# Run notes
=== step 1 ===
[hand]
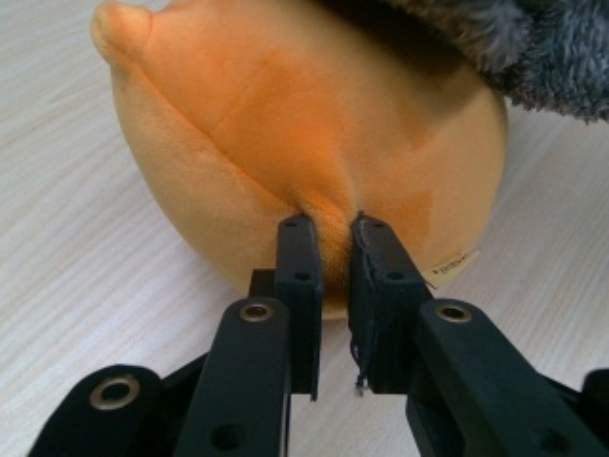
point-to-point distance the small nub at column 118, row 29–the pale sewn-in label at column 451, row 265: 4.5 in
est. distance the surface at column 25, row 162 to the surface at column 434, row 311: 9.3 in
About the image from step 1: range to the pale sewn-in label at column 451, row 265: 5.2 in
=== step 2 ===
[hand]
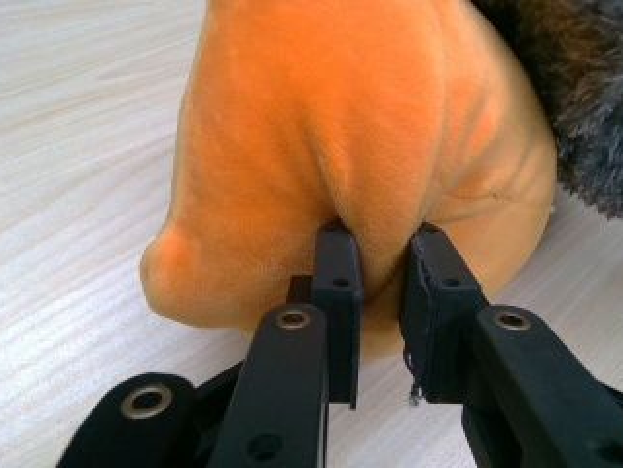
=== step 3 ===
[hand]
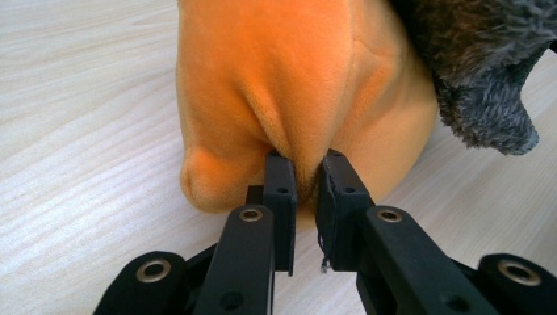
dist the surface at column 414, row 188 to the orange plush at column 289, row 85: 5.4 in
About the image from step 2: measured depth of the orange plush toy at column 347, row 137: 4.2 in
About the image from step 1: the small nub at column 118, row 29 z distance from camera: 3.8 in
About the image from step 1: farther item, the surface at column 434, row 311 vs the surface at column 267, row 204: the surface at column 267, row 204
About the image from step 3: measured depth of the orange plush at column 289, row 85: 4.1 in
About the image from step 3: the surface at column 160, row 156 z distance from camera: 6.6 in
